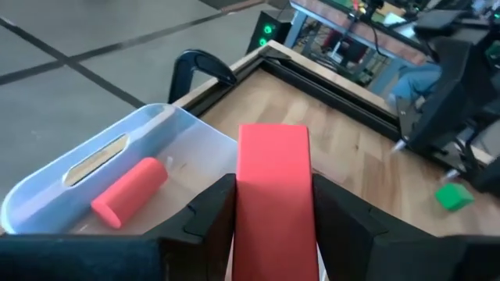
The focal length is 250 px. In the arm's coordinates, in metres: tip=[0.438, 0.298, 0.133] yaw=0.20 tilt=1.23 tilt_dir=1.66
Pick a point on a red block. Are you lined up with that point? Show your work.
Red block: pixel (273, 187)
Going straight down, the gripper lands at: (275, 187)
Offset right in the picture ≈ -0.005 m
Offset up in the picture ≈ -0.009 m
Picture right, in the arm's axes = (cos(yaw), sin(yaw)) = (cos(0.20), sin(0.20)) = (0.980, 0.199)
Picture up, in the arm's axes = (-sin(yaw), cos(yaw)) = (-0.199, 0.980)
Move = offset right * picture right + offset up * picture up = -0.005 * (0.980, 0.199) + (-0.009) * (-0.199, 0.980) = (-0.003, -0.010) m
Target = tip + move = (0.438, 0.298) + (-0.003, -0.010) = (0.435, 0.288) m
Distance to move = sqrt((-0.003)^2 + (-0.010)^2) = 0.010 m
Lined up (within 0.02 m)? 0.010 < 0.02, so yes
